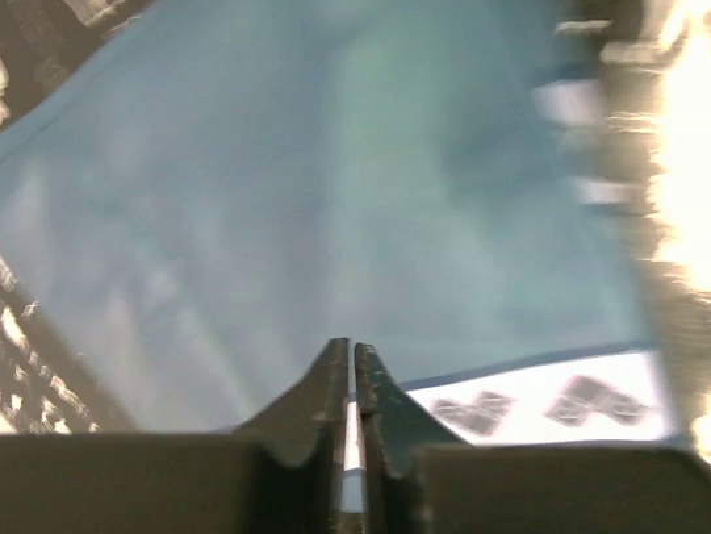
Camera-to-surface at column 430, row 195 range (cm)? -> 20.3
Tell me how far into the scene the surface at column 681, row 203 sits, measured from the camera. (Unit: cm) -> 17.2
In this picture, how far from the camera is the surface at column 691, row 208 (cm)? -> 17.1
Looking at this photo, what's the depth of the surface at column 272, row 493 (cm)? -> 3.8
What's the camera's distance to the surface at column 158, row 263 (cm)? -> 28.0
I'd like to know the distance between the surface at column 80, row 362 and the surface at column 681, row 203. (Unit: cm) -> 37.0
